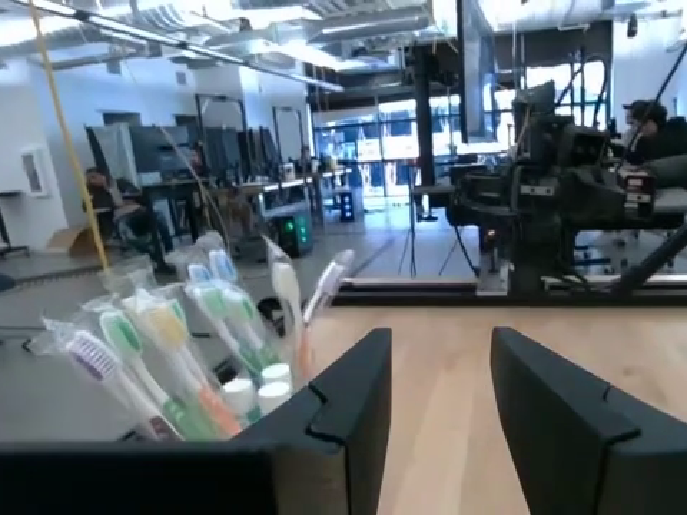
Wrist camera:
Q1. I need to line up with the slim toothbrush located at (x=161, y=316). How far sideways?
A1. 6.2 inches to the left

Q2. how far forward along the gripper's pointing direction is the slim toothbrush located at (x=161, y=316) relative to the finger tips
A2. 6.4 inches

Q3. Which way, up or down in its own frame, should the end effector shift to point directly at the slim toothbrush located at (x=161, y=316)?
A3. down

